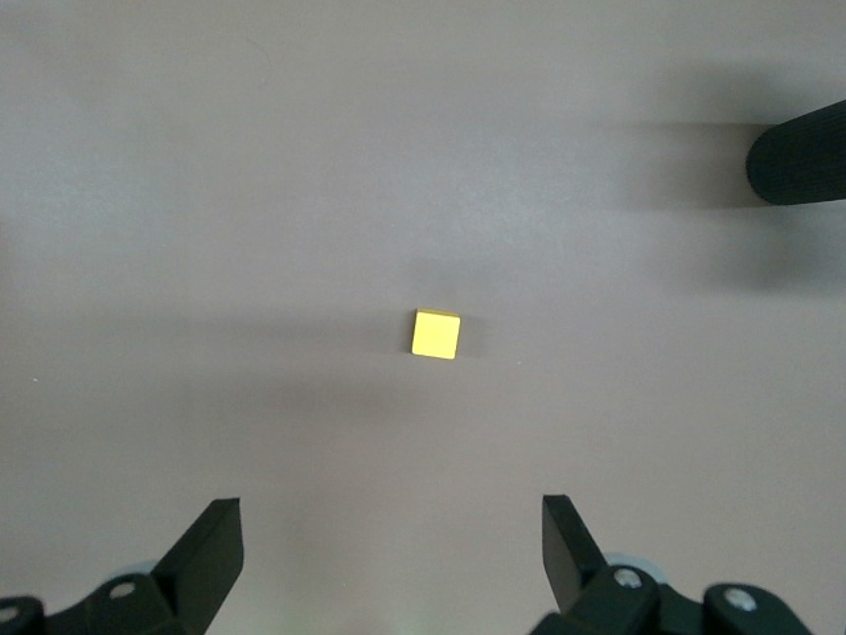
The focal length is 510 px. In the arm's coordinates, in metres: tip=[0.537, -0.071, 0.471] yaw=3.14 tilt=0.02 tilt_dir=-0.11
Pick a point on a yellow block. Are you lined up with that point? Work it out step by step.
Yellow block: pixel (436, 335)
Spot straight below the gripper: (421, 329)
Gap right in the picture ≈ 0.017 m
Gap up in the picture ≈ -0.007 m
Picture right, in the arm's axes = (cos(yaw), sin(yaw)) = (cos(3.14), sin(3.14)) = (-1.000, 0.002)
Picture up, in the arm's axes = (-sin(yaw), cos(yaw)) = (-0.002, -1.000)
Move = gap right · picture right + gap up · picture up = 0.017 · (-1.000, 0.002) + (-0.007) · (-0.002, -1.000) = (-0.017, 0.007) m
Goal = tip + move = (0.537, -0.071) + (-0.017, 0.007) = (0.520, -0.064) m
Length of the move = √((-0.017)² + 0.007²) = 0.018 m
Lined up (within 0.02 m)? 0.018 < 0.02, so yes
